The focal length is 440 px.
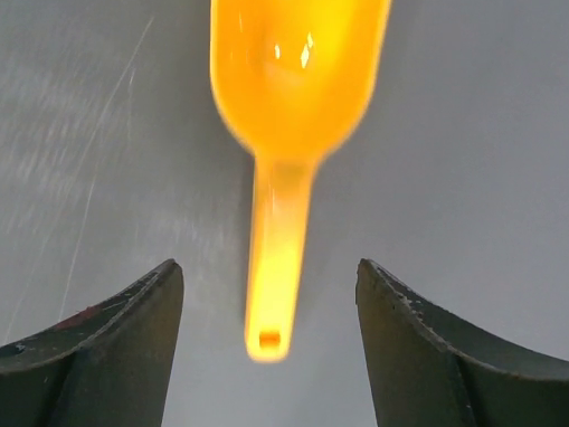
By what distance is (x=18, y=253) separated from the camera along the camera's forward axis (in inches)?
7.69

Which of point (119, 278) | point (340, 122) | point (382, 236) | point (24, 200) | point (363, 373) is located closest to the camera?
point (340, 122)

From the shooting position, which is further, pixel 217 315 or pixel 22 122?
pixel 217 315

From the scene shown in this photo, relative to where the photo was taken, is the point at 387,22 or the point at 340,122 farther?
the point at 387,22

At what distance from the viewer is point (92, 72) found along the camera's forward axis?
0.573 feet

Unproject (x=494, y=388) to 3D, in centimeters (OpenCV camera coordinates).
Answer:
(2.8, 2.3, 5.8)

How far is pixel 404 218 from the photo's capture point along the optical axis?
0.231m

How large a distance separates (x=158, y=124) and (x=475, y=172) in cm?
16.1

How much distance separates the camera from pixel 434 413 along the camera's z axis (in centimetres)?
7.6

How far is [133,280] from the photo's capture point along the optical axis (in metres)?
0.212

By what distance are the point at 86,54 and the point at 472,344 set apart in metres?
0.170

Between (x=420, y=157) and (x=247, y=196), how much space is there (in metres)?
0.089

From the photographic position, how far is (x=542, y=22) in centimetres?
20.7

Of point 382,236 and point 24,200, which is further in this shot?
point 382,236

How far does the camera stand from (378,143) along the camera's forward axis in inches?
8.35

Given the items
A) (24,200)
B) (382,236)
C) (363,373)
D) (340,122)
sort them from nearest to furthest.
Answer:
(340,122) < (24,200) < (382,236) < (363,373)

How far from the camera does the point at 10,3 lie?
0.160m

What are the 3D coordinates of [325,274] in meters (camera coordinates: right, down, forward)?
(0.022, 0.032, 0.234)

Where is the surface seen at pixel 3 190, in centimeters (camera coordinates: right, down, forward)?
(-12.0, -1.0, 18.4)

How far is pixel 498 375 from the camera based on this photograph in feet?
0.185

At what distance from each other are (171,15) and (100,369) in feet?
0.475

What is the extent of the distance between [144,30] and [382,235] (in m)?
0.149

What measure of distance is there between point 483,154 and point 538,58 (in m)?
0.052
